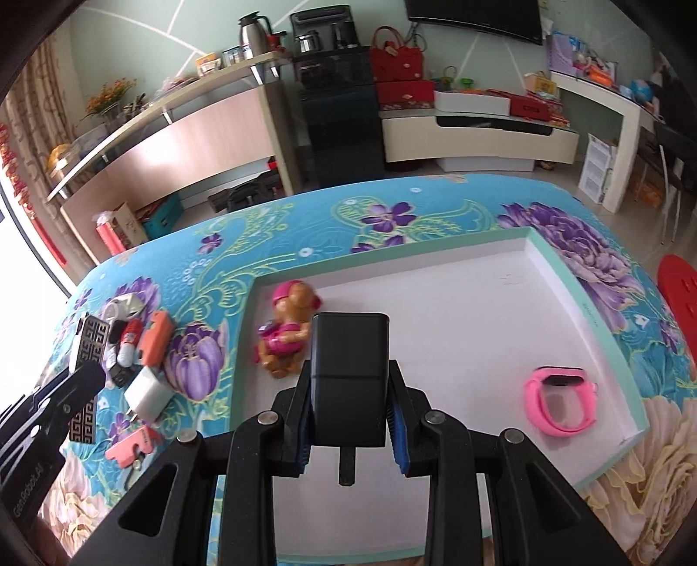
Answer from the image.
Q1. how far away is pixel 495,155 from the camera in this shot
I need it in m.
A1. 1.112 metres.

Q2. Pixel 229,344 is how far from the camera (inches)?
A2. 9.2 inches.

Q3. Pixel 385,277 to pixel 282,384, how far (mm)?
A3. 132 millimetres.

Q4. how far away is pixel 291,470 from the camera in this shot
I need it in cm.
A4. 6.3 centimetres.

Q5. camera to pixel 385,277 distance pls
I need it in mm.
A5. 247 millimetres.

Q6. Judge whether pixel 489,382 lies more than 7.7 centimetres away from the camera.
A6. Yep.

